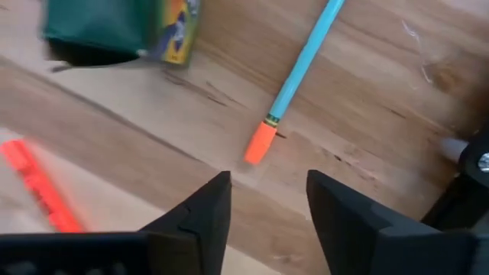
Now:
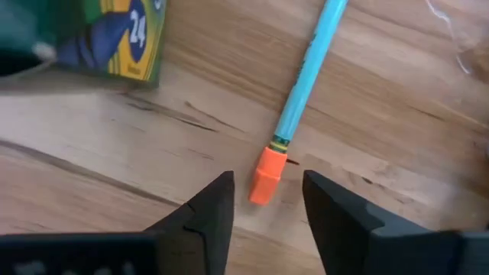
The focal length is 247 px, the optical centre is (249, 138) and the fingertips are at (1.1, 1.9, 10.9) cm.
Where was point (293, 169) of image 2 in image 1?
[281, 141]
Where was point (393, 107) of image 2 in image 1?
[365, 102]
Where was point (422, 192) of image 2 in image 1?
[381, 173]
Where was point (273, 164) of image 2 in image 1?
[265, 135]
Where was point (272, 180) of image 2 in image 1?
[263, 146]
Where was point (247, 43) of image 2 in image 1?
[256, 42]
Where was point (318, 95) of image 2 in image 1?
[306, 87]
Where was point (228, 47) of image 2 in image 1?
[241, 43]
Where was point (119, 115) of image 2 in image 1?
[159, 87]
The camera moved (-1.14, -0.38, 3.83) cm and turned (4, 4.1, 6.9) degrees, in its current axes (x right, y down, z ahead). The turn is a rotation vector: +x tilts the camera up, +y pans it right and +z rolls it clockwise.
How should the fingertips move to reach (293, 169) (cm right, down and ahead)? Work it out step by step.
Same point in image 1: (281, 141)
Lens distortion: small
With the camera's turn undone = (281, 141) rotated by (-4, -4.1, -6.9) degrees = (264, 155)
Shift in x = 264 - 293 = -29 px
Pixels from centre = 264 - 249 = 15 px
Depth = (focal length · move right - pixels from centre · move ahead) / shift = (247 · (-1.14) - 15 · 3.83) / (-29) = (-281.58 - 57.45) / (-29) = -339.03 / (-29) = 11.7 cm
Right of the camera = (x - centre x) · depth / focal length = (293 - 249) · 11.7 / 247 = 2.1 cm
Down from the camera = (y - centre y) · depth / focal length = (169 - 138) · 11.7 / 247 = 1.5 cm
From the fingertips = (right, down, depth) - fingertips = (2.1, 1.5, 11.7) - (1.1, 1.9, 10.9) = (1.0, -0.4, 0.8) cm
Would closing now pinch that exact spot? maybe
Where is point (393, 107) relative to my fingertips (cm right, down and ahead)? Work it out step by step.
Same point in image 1: (365, 102)
Lens distortion: small
With the camera's turn undone = (365, 102) rotated by (-4, -4.1, -6.9) degrees = (339, 108)
Shift in x = 339 - 393 = -54 px
Pixels from centre = 339 - 249 = 90 px
Depth = (focal length · move right - pixels from centre · move ahead) / shift = (247 · (-1.14) - 90 · 3.83) / (-54) = (-281.58 - 344.7) / (-54) = -626.28 / (-54) = 11.6 cm
Right of the camera = (x - centre x) · depth / focal length = (393 - 249) · 11.6 / 247 = 6.8 cm
Down from the camera = (y - centre y) · depth / focal length = (107 - 138) · 11.6 / 247 = -1.5 cm
From the fingertips = (right, down, depth) - fingertips = (6.8, -1.5, 11.6) - (1.1, 1.9, 10.9) = (5.7, -3.4, 0.7) cm
Would closing now pinch that exact spot? no
